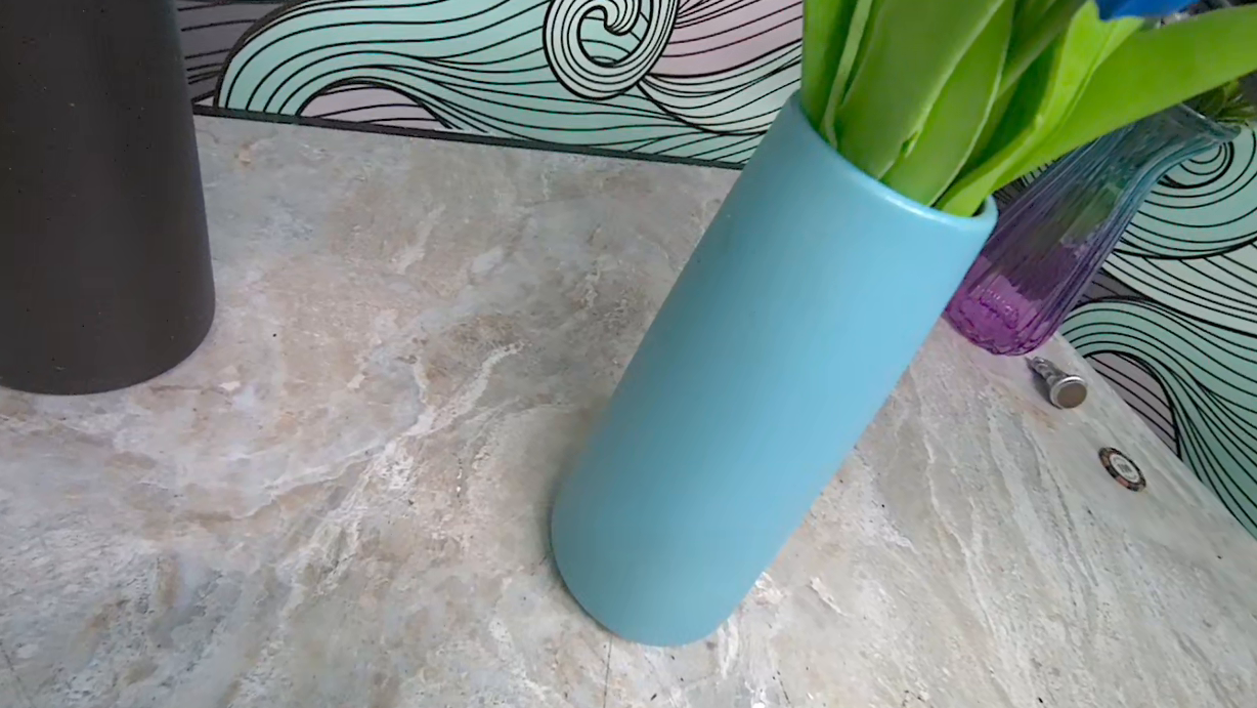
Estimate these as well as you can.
Input: From the camera's viewpoint, on which side of the light blue vase is the small metal bolt @ (x=1062, y=384) not located: left or right?
Output: Left
Input: If the camera pans steadily, which direction, left or right, makes the light blue vase drop out of view soonest?
Output: Left
Input: If the two were slid sideways, each keeping its distance from the camera, until they overlapped in the picture, which of the small metal bolt @ (x=1062, y=384) or the light blue vase would be on top?
Output: The light blue vase
